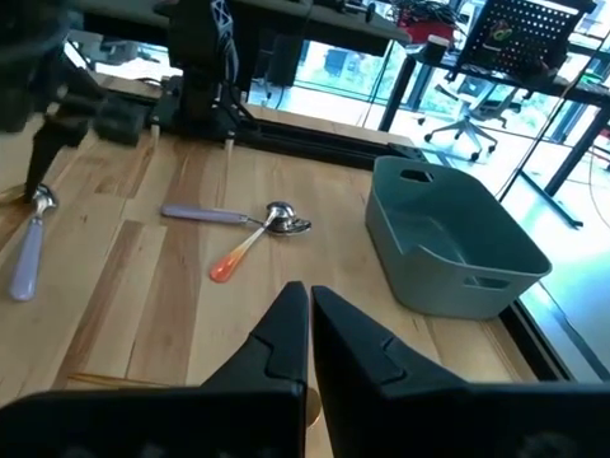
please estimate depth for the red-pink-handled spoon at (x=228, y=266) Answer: Looking through the camera, the red-pink-handled spoon at (x=228, y=266) is about 40.2 cm away.
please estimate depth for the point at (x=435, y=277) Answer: Looking through the camera, the point at (x=435, y=277) is about 38.9 cm away.
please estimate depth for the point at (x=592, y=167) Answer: Looking through the camera, the point at (x=592, y=167) is about 367.7 cm away.
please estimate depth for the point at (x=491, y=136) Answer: Looking through the camera, the point at (x=491, y=136) is about 353.0 cm away.
